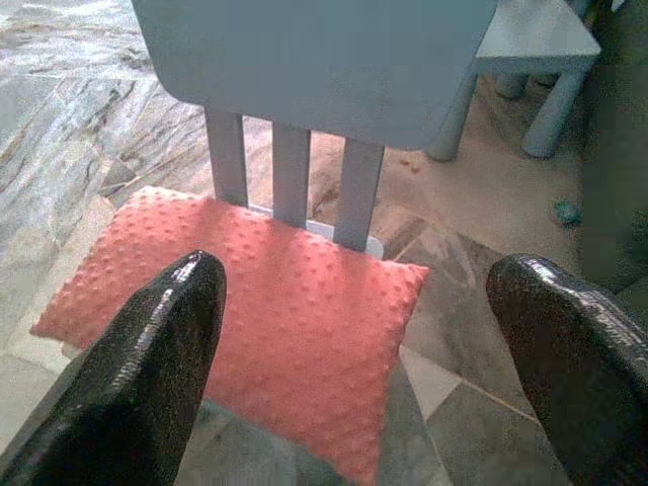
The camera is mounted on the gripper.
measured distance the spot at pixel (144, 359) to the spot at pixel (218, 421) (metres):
0.74
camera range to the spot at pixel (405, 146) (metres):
0.42
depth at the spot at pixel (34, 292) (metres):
0.88
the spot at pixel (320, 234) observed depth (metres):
0.56
